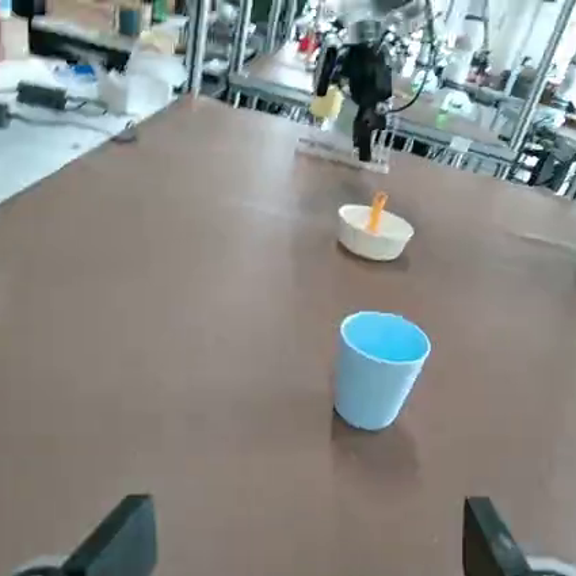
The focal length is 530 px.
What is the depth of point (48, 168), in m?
0.785
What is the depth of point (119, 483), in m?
0.358
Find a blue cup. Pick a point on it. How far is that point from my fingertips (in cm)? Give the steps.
Where the fingertips would meet: at (312, 503), depth ≈ 15.6 cm
Blue cup: at (378, 389), depth ≈ 43.6 cm
Ahead = object depth - fingertip depth = 43.6 - 15.6 = 28.0 cm
Right of the fingertips ≈ 4.0 cm
Down from the fingertips ≈ -0.4 cm
Straight-line distance = √(ahead² + right² + down²) = √(28.0² + 4.0² + (-0.4)²) = 28.3 cm
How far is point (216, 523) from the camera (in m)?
0.351
